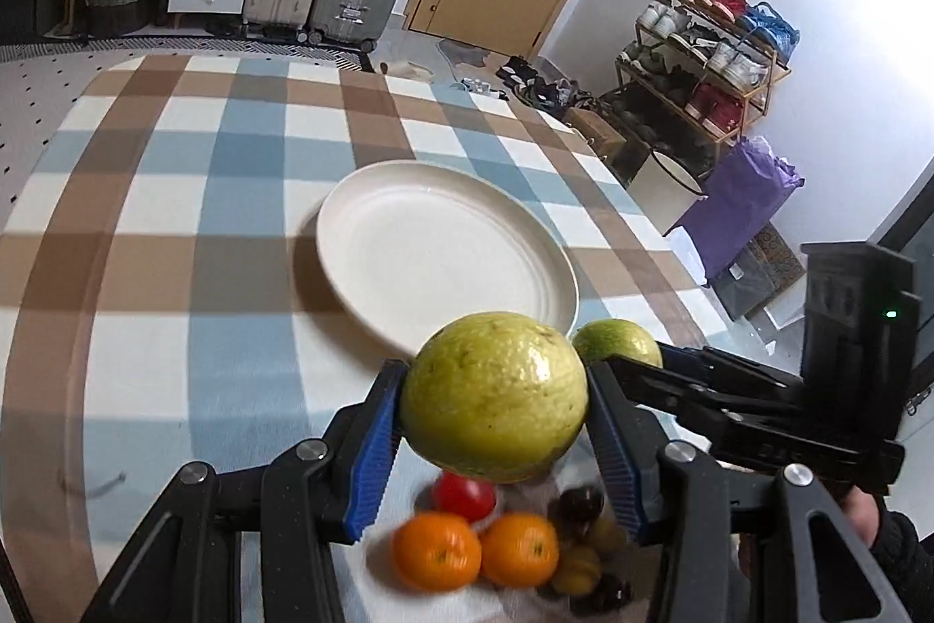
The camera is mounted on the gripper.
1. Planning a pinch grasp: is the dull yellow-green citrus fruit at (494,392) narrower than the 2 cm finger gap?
no
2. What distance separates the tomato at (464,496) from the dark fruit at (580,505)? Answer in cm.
about 7.8 cm
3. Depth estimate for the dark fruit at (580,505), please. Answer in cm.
about 21.7 cm
